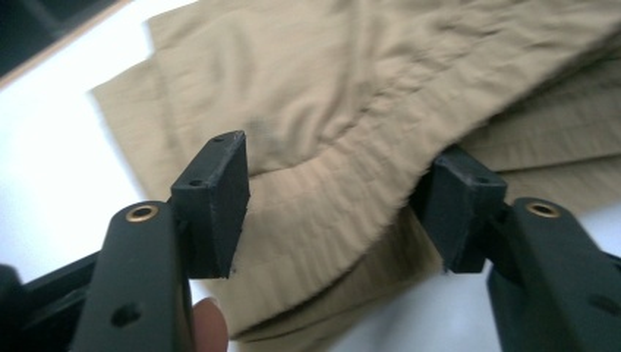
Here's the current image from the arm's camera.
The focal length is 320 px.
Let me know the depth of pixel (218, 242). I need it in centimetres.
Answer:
About 7.9 centimetres.
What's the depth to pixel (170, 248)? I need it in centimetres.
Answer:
About 6.2 centimetres.
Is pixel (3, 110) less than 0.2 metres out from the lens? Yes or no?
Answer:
No.
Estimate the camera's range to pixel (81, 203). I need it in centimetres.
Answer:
About 18.2 centimetres.
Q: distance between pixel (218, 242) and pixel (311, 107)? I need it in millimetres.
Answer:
About 84 millimetres.
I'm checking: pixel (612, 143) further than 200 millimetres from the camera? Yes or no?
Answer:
No.
